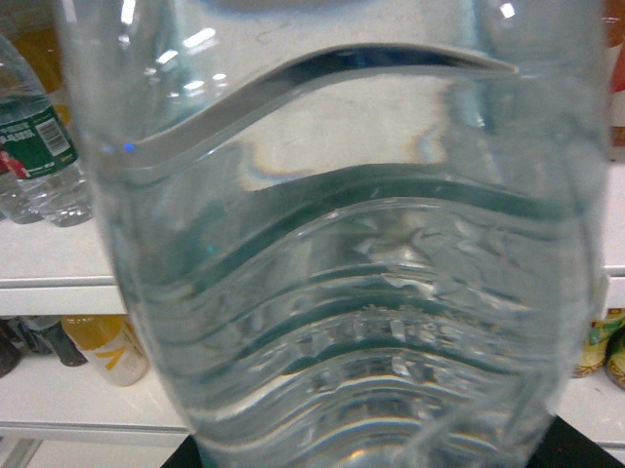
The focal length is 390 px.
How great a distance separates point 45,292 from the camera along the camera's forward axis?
1.161 ft

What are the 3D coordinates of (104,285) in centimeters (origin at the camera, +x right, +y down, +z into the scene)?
(-18.9, 3.7, 34.1)

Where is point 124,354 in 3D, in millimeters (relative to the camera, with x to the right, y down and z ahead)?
(-287, 164, 571)

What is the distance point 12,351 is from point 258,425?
794 millimetres

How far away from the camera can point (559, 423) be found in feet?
0.253

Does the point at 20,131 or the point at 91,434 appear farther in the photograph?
the point at 91,434

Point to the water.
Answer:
(360,292)

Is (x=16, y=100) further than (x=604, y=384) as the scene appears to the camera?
No

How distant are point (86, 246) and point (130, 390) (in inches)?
12.37

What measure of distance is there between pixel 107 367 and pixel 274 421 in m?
0.578

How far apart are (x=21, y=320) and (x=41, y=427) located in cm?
17.2

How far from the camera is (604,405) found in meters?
0.484

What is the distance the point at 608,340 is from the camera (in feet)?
1.556

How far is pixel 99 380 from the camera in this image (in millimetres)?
627

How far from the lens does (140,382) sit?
24.03 inches

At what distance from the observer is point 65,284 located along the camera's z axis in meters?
0.353

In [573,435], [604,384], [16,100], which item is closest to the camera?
[573,435]

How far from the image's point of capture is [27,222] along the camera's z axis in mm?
446
